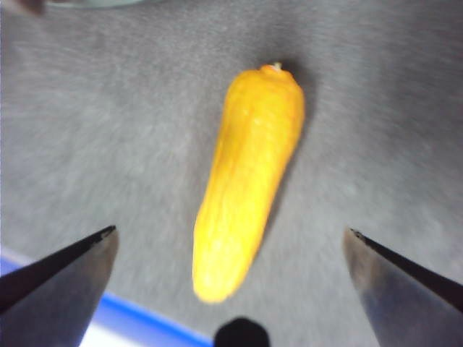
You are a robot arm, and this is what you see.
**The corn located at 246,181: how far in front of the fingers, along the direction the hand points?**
38 mm

